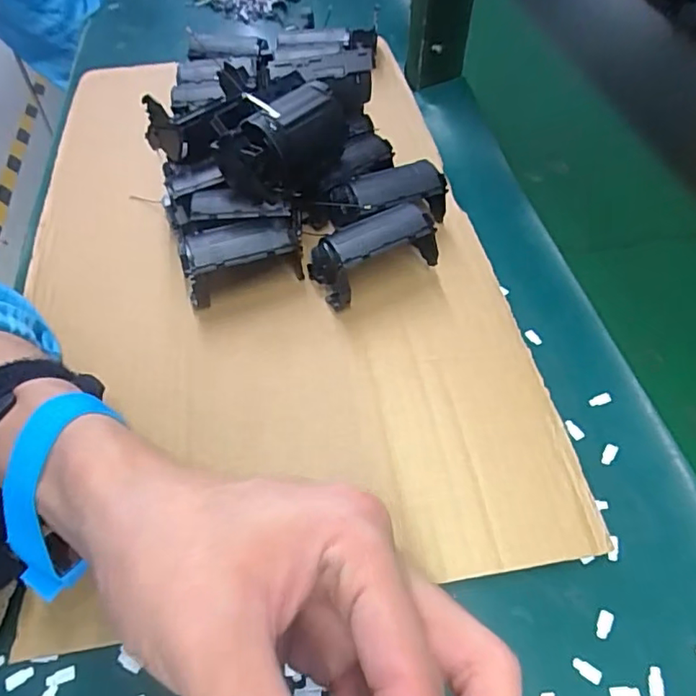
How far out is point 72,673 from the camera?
0.755ft

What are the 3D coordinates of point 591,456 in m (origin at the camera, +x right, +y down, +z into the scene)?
(0.124, 0.055, 0.281)

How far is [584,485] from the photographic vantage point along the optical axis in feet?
0.871

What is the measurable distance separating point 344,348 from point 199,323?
0.303 ft

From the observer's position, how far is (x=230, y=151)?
31.7 cm

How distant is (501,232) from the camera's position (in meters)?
0.385

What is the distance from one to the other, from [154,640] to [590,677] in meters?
0.180

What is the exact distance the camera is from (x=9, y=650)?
23.5cm

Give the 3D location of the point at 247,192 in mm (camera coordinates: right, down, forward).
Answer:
(-61, -94, 333)

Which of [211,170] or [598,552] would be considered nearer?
[598,552]

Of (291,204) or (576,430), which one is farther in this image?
(291,204)

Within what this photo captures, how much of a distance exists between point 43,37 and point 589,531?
51.74 inches

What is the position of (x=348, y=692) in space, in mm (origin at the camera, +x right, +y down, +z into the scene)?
(0, 112, 180)

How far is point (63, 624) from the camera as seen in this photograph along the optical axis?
23.8cm

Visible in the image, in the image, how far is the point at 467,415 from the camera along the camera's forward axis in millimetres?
286

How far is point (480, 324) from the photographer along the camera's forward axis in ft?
1.072

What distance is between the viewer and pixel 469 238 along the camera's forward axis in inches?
14.81

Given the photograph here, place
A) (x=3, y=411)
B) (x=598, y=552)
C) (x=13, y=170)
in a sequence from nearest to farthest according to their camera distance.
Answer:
(x=3, y=411), (x=598, y=552), (x=13, y=170)

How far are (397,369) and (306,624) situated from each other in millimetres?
154

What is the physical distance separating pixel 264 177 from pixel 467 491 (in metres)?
0.206

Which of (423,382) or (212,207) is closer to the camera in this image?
(423,382)

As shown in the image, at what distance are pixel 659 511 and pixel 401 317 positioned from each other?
166 mm

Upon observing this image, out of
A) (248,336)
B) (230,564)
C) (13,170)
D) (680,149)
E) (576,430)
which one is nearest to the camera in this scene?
(230,564)
